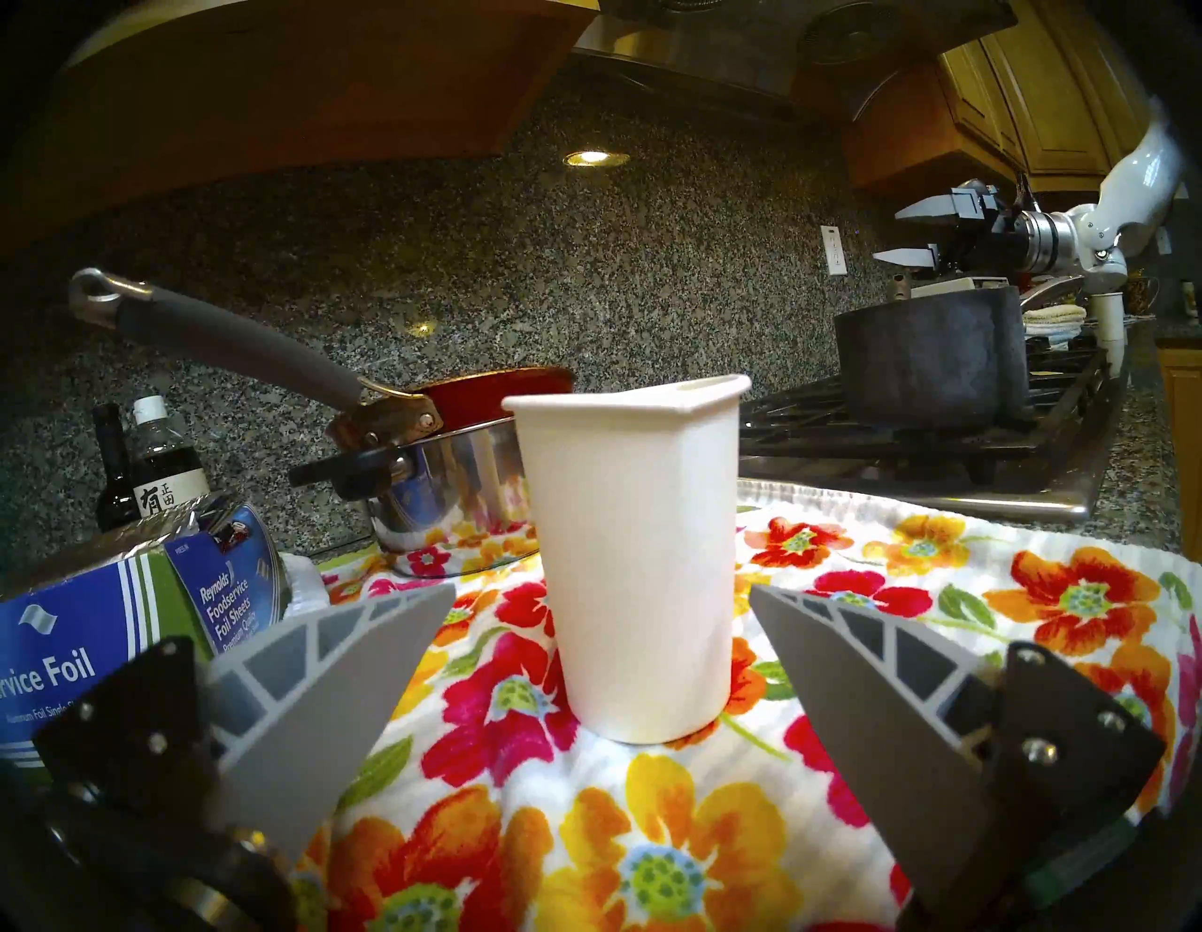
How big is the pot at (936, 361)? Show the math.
Real size ≈ 13.6 cm
Opposite edges: (841, 374), (1025, 353)
Size in the image = sqrt((1025 - 841)^2 + (374 - 353)^2) = 185 px
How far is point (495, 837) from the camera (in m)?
0.11
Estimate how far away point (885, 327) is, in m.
0.31
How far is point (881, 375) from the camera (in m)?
0.32
